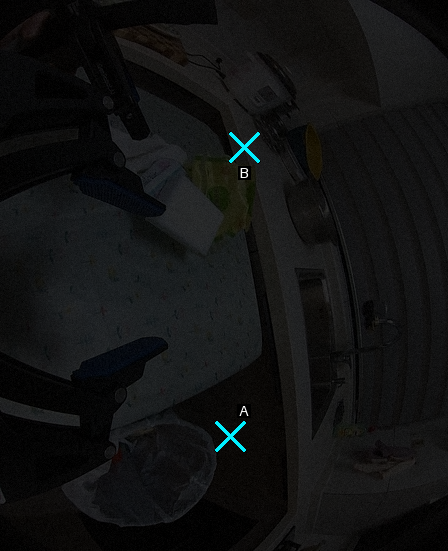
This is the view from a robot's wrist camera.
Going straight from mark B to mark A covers 91.4 centimetres.
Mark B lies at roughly 51.5 centimetres from the camera.
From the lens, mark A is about 58.8 centimetres away.
